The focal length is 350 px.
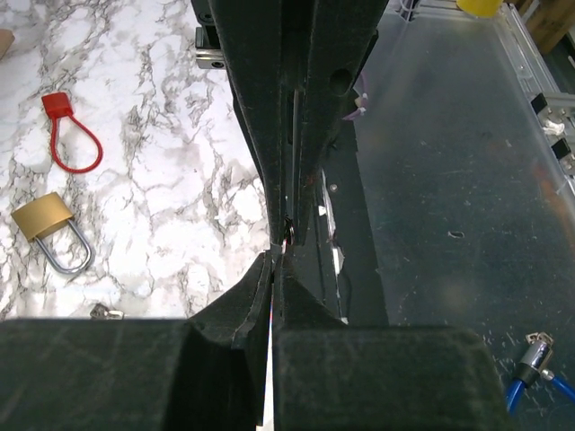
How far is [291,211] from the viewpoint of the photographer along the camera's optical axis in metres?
0.155

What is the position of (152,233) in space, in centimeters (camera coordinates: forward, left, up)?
(46.3, 18.1, -1.7)

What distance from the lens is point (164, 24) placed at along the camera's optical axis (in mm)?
641

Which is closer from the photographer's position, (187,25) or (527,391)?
(527,391)

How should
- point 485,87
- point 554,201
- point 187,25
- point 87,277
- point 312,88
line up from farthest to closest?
1. point 485,87
2. point 187,25
3. point 554,201
4. point 87,277
5. point 312,88

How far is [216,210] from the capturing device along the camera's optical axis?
0.491m

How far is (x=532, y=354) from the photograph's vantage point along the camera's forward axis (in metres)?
0.444

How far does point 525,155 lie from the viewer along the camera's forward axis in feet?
2.049

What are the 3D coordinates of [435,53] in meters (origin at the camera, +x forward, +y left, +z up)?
(0.717, -0.299, 0.342)

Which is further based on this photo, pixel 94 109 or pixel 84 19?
pixel 84 19

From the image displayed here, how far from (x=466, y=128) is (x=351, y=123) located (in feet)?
0.717

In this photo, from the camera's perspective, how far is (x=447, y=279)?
494 millimetres

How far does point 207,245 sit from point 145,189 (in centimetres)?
12.2

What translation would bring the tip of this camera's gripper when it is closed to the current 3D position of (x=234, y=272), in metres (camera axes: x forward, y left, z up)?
(0.306, 0.065, -0.049)

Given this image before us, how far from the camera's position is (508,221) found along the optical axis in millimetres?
555

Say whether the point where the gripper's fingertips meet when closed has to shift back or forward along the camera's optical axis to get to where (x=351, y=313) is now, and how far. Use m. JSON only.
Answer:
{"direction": "forward", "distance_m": 0.303}

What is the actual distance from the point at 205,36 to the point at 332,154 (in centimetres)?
41.7

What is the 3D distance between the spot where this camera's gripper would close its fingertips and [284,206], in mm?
25

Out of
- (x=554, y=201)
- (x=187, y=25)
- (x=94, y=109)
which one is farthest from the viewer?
(x=187, y=25)

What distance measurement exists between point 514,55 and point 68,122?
876 mm

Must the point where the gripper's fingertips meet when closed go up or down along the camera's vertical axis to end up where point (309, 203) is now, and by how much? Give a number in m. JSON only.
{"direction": "up", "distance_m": 0.026}

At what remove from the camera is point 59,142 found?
501 millimetres

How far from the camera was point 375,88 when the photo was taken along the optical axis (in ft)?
2.116

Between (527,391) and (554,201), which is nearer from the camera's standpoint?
(527,391)

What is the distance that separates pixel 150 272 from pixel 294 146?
36.4 centimetres

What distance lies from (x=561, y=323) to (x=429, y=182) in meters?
0.269

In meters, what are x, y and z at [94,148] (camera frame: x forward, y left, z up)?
(0.505, 0.282, 0.103)
